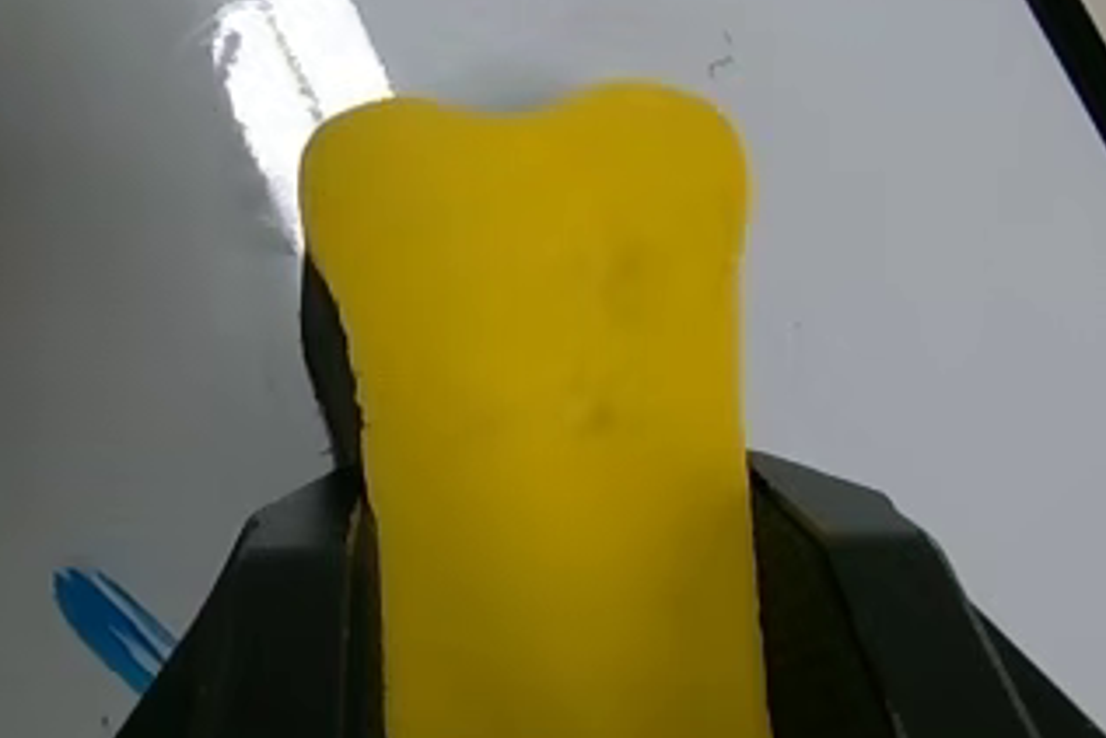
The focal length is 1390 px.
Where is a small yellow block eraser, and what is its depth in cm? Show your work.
Pixel: (533, 267)
Endpoints: (384, 593), (751, 568)
Apparent size = √((751 - 384)² + (593 - 568)²) = 368 px
Actual size ≈ 2.3 cm
Depth = focal length · actual size / apparent size = 1390 · 2.3 / 368 = 8.7 cm
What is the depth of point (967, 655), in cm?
7.2
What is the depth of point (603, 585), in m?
0.087
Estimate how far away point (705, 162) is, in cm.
9.8
